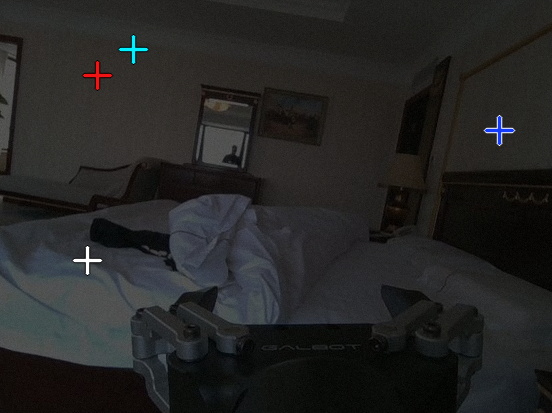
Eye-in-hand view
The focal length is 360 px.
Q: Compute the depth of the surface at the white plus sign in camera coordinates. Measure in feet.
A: 3.2 feet
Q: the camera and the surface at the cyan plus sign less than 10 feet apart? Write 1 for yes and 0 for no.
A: 0
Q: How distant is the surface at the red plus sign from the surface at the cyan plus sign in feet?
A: 1.8 feet
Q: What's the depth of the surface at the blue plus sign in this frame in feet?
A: 7.0 feet
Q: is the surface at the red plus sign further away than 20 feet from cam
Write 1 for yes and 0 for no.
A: 0
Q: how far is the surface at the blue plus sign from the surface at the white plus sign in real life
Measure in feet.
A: 7.4 feet
